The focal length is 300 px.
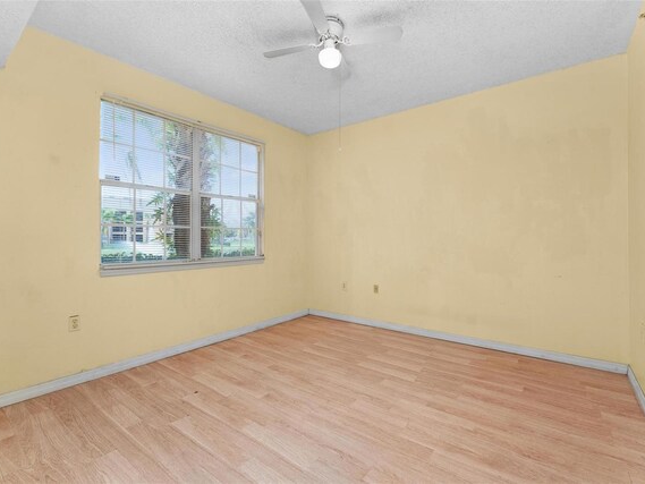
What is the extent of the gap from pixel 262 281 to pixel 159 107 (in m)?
2.25

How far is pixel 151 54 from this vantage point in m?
2.64

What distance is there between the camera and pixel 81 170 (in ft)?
8.38

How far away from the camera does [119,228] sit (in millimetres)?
2793

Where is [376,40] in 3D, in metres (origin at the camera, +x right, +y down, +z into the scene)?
(0.38, -1.40, 2.08)

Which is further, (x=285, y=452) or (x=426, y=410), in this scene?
(x=426, y=410)

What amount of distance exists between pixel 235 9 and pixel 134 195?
1.80 meters

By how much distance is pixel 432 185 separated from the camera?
348cm

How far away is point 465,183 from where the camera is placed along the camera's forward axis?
3.24 meters

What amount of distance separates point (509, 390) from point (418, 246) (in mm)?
1758

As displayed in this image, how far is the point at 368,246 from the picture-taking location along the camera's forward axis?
404 cm

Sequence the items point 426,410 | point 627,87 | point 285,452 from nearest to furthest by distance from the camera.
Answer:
point 285,452
point 426,410
point 627,87

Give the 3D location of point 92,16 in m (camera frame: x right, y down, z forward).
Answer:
(-1.61, -1.59, 2.20)

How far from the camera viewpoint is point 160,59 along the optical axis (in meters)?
2.71

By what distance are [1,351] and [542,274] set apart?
4396 millimetres

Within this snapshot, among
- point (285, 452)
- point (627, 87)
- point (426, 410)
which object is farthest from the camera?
point (627, 87)

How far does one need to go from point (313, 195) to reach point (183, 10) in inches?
109

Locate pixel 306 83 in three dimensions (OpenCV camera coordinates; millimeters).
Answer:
(-152, -1614, 3076)

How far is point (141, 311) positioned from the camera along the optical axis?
2.89 metres

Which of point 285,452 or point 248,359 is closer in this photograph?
point 285,452

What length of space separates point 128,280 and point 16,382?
0.96m

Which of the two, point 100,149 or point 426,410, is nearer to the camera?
point 426,410

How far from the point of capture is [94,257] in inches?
104
